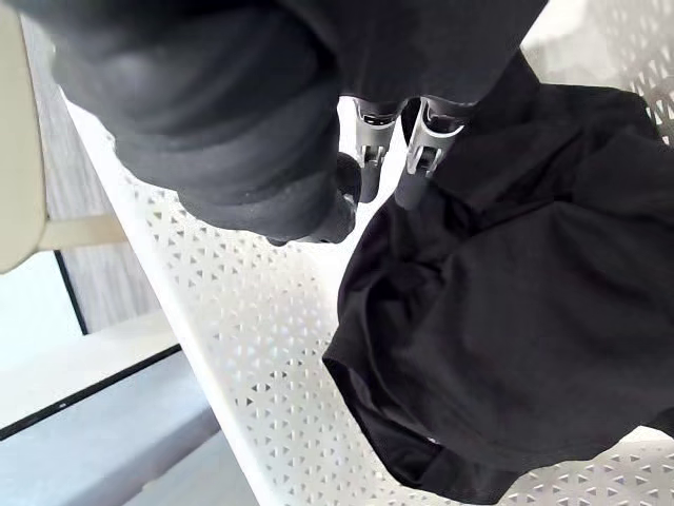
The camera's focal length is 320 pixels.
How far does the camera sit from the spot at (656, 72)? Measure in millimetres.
139 millimetres
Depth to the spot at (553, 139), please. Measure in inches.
6.0 inches
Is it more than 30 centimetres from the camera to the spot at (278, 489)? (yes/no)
no
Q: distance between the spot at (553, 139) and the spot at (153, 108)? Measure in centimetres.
17.9 centimetres
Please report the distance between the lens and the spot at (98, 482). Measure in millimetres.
326 millimetres
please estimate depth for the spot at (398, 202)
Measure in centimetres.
13.3 centimetres
